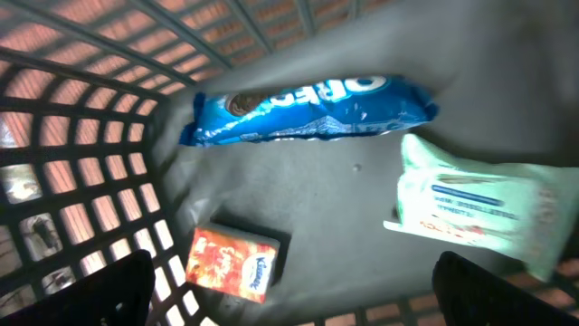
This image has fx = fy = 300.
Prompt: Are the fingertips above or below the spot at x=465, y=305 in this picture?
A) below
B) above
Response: B

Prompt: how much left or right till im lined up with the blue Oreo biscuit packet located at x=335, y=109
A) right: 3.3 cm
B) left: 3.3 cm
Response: A

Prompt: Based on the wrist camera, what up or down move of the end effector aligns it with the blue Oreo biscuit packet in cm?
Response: up: 1.3 cm

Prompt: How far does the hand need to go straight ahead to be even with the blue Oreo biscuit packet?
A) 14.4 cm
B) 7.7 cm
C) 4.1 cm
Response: A

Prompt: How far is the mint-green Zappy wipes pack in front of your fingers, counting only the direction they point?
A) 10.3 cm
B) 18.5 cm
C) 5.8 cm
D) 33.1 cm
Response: A

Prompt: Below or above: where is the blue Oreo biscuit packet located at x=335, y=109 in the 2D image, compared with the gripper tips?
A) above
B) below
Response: A

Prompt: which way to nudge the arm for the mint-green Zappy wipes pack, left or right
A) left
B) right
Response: B

